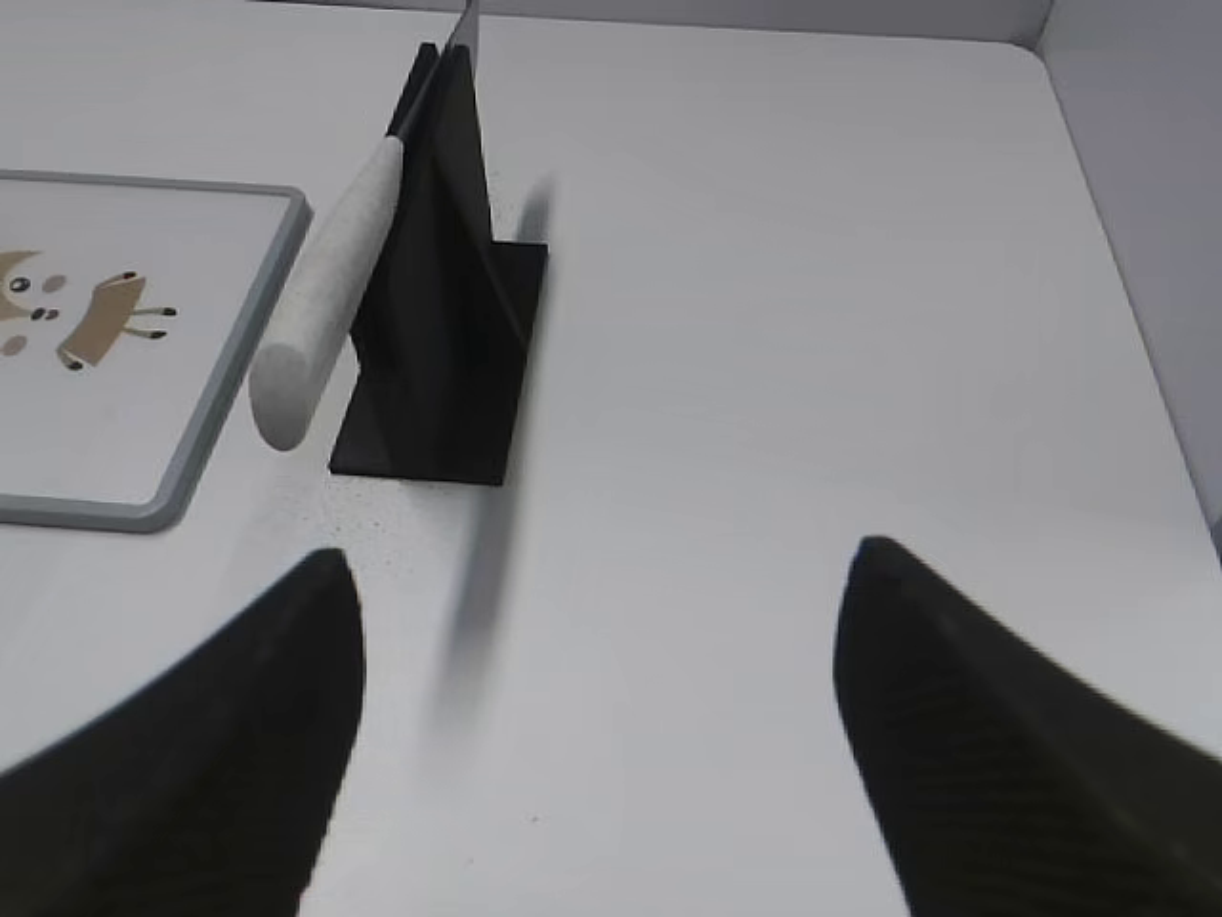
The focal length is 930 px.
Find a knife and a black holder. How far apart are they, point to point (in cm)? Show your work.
Knife: pixel (335, 287), depth ≈ 28.6 cm
Black holder: pixel (449, 306), depth ≈ 40.7 cm
Difference in the image plane ≈ 1.6 cm
Depth difference = 40.7 - 28.6 = 12.1 cm
Distance = √(difference in the image plane² + depth difference²) = √(1.6² + 12.1²) = 12.2 cm
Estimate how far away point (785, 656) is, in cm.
37.1
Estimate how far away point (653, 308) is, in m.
0.486
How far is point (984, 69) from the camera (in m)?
0.623
